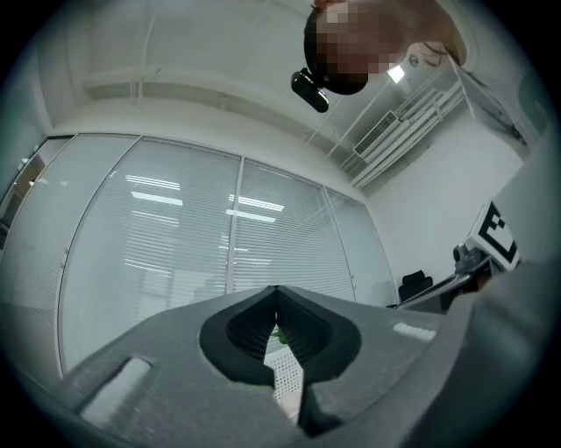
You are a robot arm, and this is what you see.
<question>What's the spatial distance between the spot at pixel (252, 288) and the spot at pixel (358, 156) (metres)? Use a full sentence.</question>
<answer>distance from the spot at pixel (252, 288) to the spot at pixel (358, 156) is roughly 2.91 metres</answer>
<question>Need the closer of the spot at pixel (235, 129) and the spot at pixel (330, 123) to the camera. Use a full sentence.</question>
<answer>Between the spot at pixel (235, 129) and the spot at pixel (330, 123), the one closer to the camera is the spot at pixel (235, 129).</answer>
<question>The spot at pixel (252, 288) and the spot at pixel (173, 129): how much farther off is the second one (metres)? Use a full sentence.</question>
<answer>How much farther the spot at pixel (173, 129) is than the spot at pixel (252, 288) from the camera: 0.26 metres.</answer>
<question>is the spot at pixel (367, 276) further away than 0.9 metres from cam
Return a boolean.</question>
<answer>true</answer>
